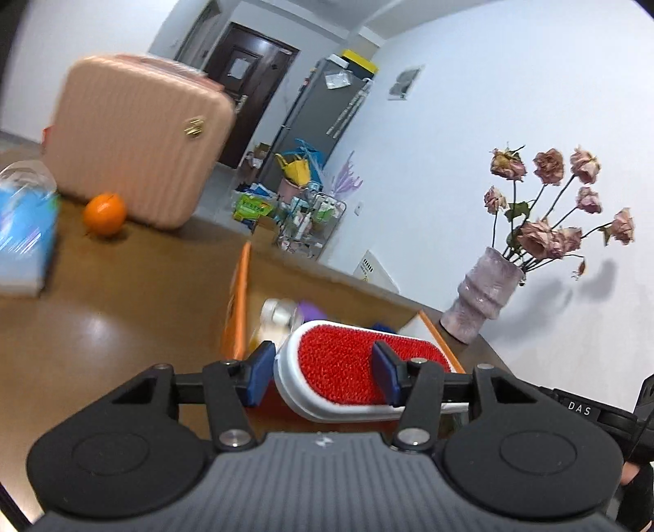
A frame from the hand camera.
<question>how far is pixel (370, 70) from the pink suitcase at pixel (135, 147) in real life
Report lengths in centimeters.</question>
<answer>303.9 cm</answer>
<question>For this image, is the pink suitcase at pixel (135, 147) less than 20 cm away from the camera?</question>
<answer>nope</answer>
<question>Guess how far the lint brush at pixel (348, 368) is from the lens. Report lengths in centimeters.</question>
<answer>14.7 cm</answer>
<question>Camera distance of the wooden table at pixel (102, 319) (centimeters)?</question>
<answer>24.6 cm</answer>
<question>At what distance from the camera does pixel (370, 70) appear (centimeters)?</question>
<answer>261.0 cm</answer>
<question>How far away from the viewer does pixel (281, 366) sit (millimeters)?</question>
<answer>140 mm</answer>
